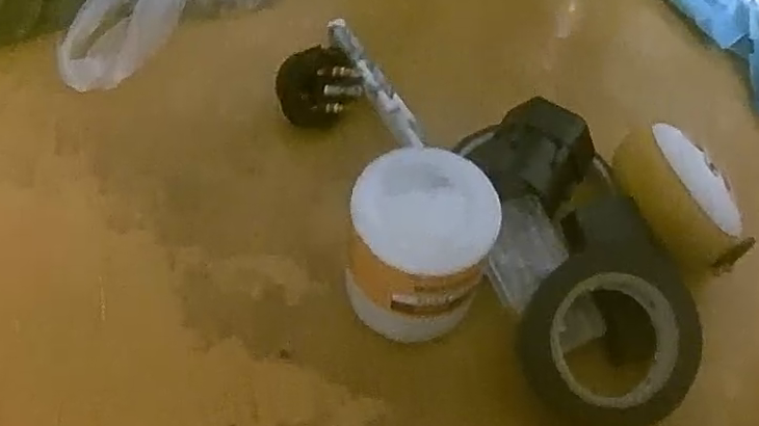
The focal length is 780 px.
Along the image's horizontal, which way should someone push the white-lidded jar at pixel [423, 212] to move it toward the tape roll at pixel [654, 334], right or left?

Right

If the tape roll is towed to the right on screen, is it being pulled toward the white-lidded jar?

No

